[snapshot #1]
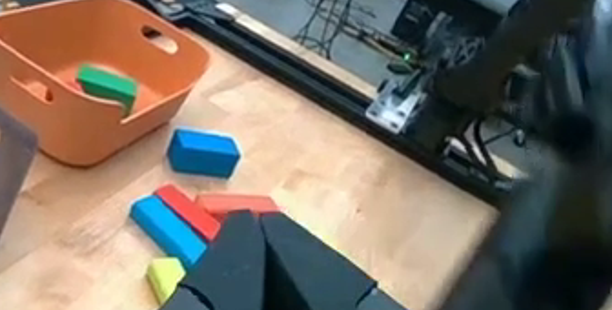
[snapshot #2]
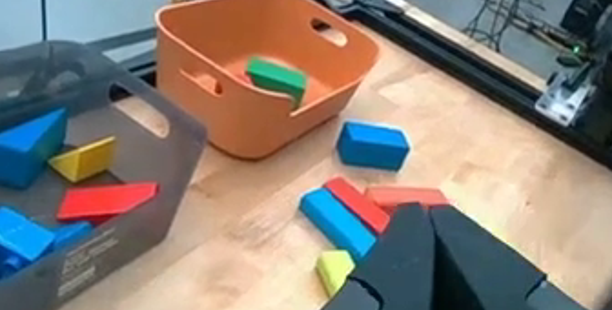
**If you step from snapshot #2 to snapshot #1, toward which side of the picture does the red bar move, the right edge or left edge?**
left edge

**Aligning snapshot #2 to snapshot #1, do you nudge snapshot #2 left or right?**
left

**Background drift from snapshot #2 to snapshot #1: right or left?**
left

